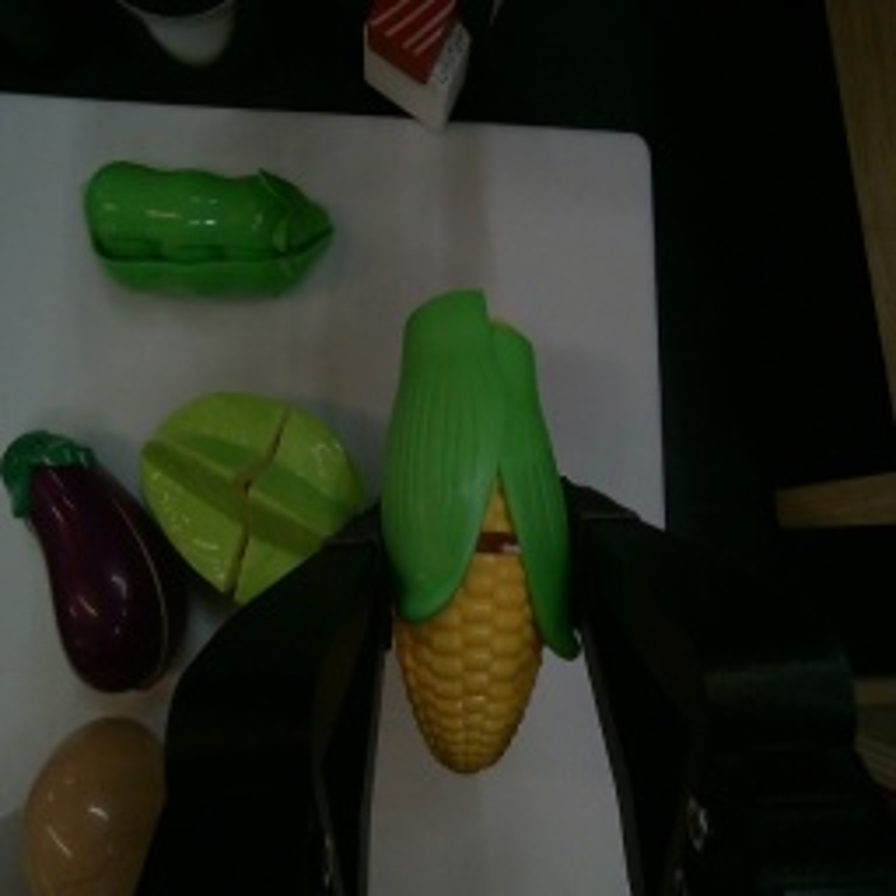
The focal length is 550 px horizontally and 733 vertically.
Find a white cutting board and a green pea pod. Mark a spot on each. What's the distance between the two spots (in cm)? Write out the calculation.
White cutting board: at (554, 229), depth ≈ 20.0 cm
Green pea pod: at (152, 229), depth ≈ 16.6 cm
Difference in the image plane ≈ 12.9 cm
Depth difference = 20.0 - 16.6 = 3.4 cm
Straight-line distance = √(difference in the image plane² + depth difference²) = √(12.9² + 3.4²) = 13.3 cm
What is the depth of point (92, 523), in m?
0.159
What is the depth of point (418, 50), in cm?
17.5
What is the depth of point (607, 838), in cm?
16.8
